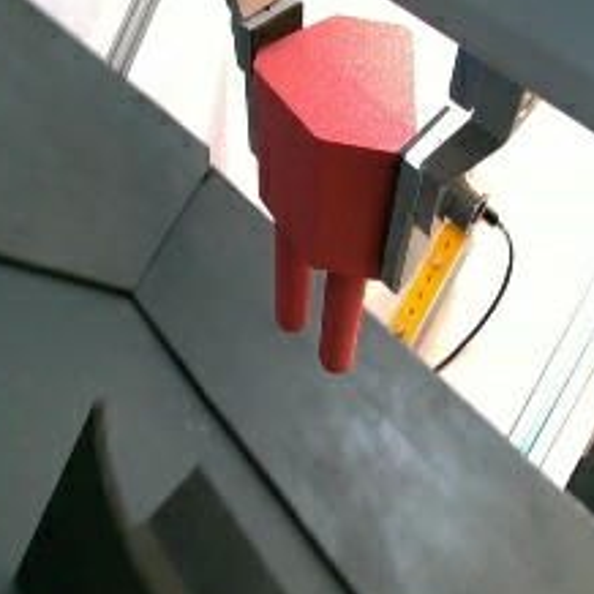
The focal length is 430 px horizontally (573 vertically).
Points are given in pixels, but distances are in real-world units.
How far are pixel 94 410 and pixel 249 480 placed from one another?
0.225 meters

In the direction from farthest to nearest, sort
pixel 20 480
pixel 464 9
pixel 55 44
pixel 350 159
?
pixel 55 44, pixel 20 480, pixel 350 159, pixel 464 9

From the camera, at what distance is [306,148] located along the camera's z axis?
117 millimetres

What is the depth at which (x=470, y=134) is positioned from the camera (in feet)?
0.313

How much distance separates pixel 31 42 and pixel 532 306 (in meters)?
0.612

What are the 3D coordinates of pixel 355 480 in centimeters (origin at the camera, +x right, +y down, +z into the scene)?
(5.5, 12.9, 40.1)

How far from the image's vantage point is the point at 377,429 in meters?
0.433

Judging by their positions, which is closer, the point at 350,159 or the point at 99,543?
the point at 350,159

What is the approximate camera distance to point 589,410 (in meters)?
0.484

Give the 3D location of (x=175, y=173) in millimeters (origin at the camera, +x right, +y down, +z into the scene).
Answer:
(-171, -131, 601)

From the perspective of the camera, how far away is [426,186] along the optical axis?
10.4cm

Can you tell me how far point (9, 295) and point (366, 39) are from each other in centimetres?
35.4

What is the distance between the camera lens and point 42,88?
17.00 inches

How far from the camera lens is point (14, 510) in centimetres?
22.6

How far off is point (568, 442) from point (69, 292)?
1.833 feet

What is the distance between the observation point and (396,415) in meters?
0.443

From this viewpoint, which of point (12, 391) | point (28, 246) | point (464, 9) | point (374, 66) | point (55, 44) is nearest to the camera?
point (464, 9)

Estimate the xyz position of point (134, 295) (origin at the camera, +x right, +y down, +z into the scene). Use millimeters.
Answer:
(-195, -1, 516)

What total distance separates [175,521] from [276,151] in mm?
207

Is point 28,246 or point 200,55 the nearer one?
point 28,246

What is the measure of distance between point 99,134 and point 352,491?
403mm

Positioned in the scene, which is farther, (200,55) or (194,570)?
(200,55)

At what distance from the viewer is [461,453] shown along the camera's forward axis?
1.390 ft
